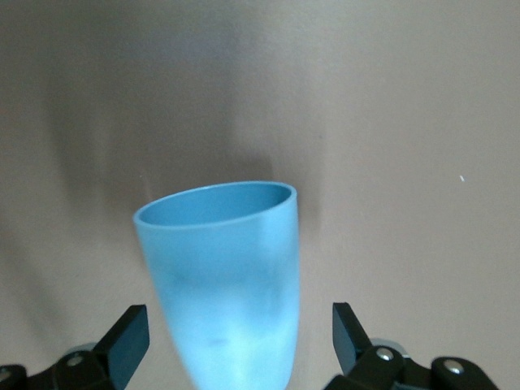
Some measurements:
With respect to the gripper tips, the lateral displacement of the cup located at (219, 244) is 7 millimetres to the left.
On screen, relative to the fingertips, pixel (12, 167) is higher.
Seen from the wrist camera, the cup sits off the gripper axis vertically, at 44 millimetres up.
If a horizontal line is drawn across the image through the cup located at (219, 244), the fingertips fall below it.
